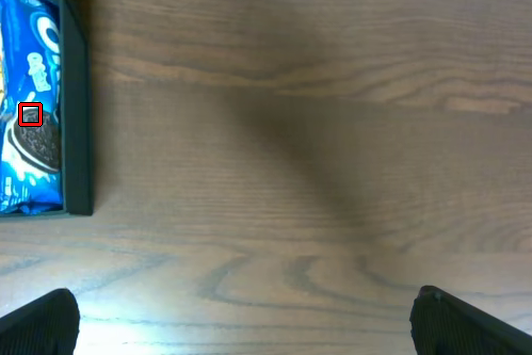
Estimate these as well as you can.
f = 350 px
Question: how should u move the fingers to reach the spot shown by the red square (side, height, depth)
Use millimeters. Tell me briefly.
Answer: Shift 151 millimetres left, 17 millimetres up and 169 millimetres forward.

